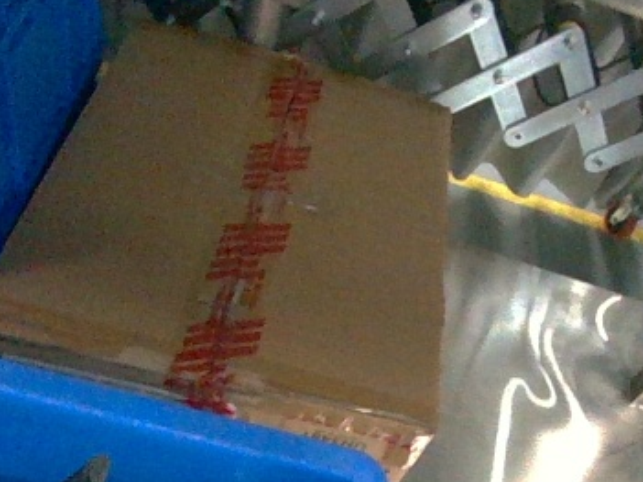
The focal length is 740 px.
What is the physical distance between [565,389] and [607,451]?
0.090 meters

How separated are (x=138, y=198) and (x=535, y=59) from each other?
49.9cm

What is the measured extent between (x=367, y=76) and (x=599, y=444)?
52.1 centimetres

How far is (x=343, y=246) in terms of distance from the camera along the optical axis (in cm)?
69.0

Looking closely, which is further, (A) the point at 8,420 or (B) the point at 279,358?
(B) the point at 279,358

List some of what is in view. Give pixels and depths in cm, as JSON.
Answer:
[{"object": "roller conveyor", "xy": [596, 92], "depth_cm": 89.5}, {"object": "taped cardboard box", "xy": [244, 239], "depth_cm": 66.6}, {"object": "shiny metal floor", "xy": [559, 404], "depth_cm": 86.9}]

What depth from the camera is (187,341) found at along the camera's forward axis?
1.897ft

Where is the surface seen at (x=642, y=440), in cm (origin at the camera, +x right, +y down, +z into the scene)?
(38.9, 24.1, 85.4)

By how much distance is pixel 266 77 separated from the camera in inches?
32.85

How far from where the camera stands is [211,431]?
342mm

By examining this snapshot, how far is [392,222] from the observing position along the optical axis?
73.0 cm

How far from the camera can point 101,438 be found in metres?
0.348

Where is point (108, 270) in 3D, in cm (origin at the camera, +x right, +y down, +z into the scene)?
(-17.4, 2.5, 60.9)

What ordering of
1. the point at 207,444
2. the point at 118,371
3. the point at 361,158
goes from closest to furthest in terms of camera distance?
1. the point at 207,444
2. the point at 118,371
3. the point at 361,158

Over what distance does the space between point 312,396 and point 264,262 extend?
138 millimetres

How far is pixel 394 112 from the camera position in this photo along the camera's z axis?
2.792 ft

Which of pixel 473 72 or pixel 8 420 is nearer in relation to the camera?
pixel 8 420

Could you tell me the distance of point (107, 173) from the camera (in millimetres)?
682
